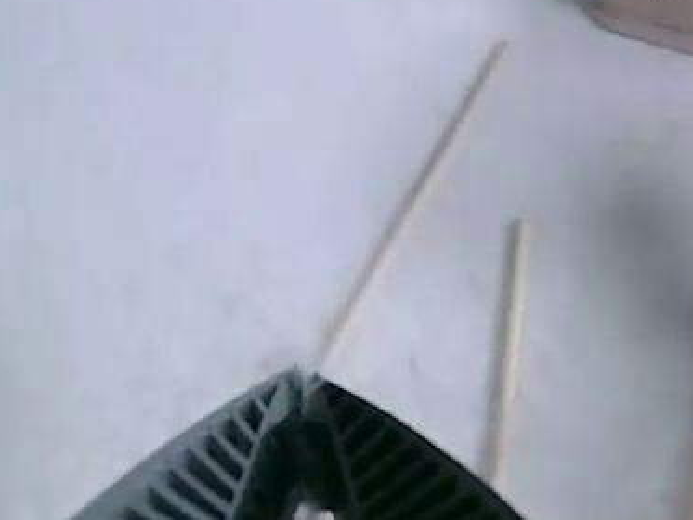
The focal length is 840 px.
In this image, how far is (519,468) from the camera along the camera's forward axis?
0.942 feet

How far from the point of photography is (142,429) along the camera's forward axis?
291 millimetres

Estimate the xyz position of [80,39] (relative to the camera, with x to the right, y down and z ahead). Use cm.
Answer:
(-9.7, -8.0, 30.4)

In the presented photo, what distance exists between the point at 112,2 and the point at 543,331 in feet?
0.633

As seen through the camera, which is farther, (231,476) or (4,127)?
(4,127)

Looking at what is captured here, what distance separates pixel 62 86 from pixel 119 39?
1.05 inches

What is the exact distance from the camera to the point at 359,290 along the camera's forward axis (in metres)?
0.292

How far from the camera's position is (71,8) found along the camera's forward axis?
30.5 centimetres

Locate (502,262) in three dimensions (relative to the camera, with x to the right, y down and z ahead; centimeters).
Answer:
(5.4, 0.1, 29.1)

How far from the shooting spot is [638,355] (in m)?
0.288

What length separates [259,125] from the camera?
29.8 cm

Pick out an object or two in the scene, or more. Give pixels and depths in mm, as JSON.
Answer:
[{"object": "single thin chopstick", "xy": [407, 212], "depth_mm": 294}]

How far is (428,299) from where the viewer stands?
292mm

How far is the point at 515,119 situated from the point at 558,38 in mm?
33

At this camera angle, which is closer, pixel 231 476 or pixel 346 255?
pixel 231 476

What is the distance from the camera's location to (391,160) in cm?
29.5

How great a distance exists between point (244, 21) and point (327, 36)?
0.031 meters

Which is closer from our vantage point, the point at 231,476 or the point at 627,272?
the point at 231,476
